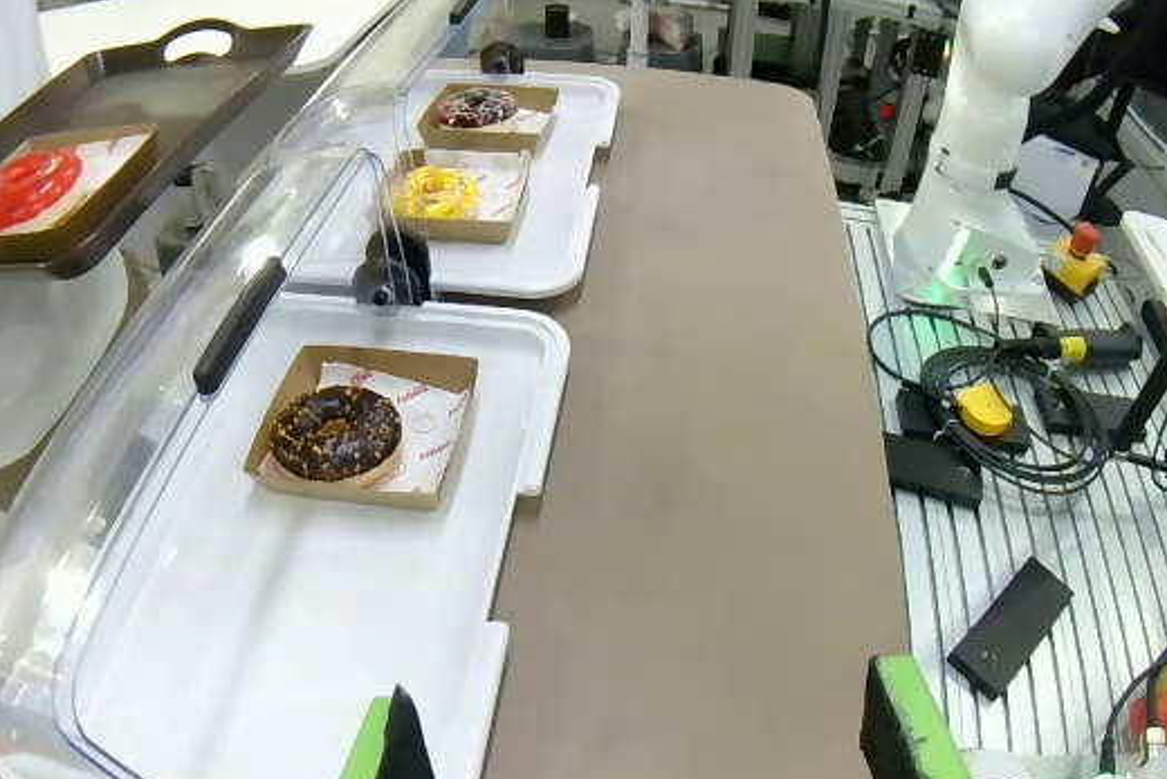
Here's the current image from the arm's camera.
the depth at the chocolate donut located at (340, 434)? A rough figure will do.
55 centimetres
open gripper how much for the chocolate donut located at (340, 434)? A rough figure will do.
9 centimetres
